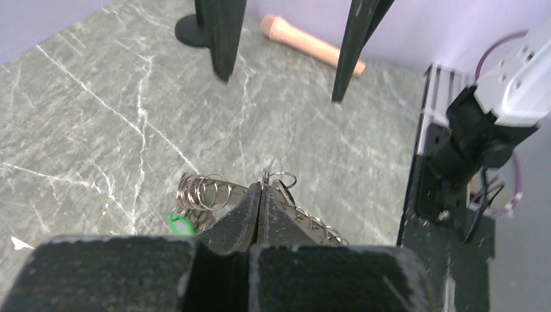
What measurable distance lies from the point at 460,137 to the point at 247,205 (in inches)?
14.02

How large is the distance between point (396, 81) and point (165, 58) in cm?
46.4

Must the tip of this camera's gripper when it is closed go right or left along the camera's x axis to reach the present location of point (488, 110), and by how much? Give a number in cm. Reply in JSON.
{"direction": "right", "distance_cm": 25.3}

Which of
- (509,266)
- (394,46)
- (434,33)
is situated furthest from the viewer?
(394,46)

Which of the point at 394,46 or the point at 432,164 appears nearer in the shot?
the point at 432,164

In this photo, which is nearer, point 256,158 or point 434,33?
point 256,158

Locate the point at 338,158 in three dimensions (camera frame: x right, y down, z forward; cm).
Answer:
(10.0, 0.1, 44.5)

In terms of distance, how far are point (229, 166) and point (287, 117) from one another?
0.452ft

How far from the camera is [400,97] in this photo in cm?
54.6

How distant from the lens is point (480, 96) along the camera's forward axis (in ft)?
1.093

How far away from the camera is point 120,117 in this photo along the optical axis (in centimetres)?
44.5

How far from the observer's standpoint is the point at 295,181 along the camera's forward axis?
0.407 metres

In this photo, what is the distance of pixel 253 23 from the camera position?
0.640 meters

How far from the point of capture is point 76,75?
48.8 centimetres

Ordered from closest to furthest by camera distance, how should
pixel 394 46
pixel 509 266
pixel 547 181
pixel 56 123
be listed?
pixel 509 266, pixel 56 123, pixel 547 181, pixel 394 46

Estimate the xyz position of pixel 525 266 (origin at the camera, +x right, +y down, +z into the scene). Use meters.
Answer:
(0.335, 0.146, 0.371)

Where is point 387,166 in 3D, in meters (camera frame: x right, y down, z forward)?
(0.180, 0.013, 0.447)

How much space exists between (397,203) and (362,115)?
17.5 centimetres

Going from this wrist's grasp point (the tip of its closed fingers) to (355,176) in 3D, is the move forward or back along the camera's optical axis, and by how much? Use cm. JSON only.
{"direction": "forward", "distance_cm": 28.0}

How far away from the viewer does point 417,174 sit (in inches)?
17.33

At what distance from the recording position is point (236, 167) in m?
0.416

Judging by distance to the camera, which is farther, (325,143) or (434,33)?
(434,33)

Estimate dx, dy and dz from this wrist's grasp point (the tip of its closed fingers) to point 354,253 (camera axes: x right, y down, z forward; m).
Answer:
(0.015, -0.006, -0.116)

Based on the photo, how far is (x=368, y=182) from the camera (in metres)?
0.425

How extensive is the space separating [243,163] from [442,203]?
0.969ft

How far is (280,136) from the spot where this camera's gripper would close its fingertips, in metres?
0.312

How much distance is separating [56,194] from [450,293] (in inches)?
20.26
